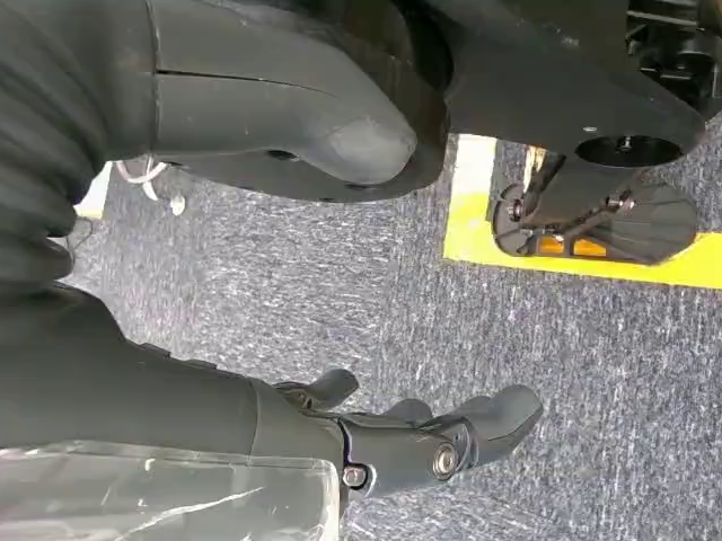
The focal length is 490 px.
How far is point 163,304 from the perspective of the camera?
1240 mm

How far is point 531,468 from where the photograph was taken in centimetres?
62.2

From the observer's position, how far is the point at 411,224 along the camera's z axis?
79.0 cm

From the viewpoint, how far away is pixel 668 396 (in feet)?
1.732

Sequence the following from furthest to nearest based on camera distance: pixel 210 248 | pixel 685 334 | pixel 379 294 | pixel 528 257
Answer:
pixel 210 248 > pixel 379 294 > pixel 528 257 > pixel 685 334

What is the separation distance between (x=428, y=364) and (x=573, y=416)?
0.226m

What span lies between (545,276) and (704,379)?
21.9 centimetres

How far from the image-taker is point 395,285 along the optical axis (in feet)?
2.616

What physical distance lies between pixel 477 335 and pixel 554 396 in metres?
0.135

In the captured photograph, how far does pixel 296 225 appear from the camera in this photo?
0.967m

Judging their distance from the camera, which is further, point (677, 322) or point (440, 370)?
point (440, 370)

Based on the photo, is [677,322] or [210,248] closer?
[677,322]

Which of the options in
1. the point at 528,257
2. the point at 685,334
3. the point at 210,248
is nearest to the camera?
the point at 685,334

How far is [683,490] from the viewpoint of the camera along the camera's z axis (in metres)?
0.510

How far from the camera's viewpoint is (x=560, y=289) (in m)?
0.620

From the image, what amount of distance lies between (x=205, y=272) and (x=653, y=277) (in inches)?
36.05

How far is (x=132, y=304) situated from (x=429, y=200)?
0.924m

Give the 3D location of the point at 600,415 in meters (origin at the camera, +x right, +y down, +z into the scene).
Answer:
(0.296, 0.179, 0.573)

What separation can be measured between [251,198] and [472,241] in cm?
54.4

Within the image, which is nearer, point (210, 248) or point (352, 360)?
point (352, 360)

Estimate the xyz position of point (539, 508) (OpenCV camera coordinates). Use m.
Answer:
(0.233, 0.311, 0.611)

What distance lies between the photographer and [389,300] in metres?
0.801

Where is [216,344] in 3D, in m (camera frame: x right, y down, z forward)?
(-0.311, 0.161, 1.093)
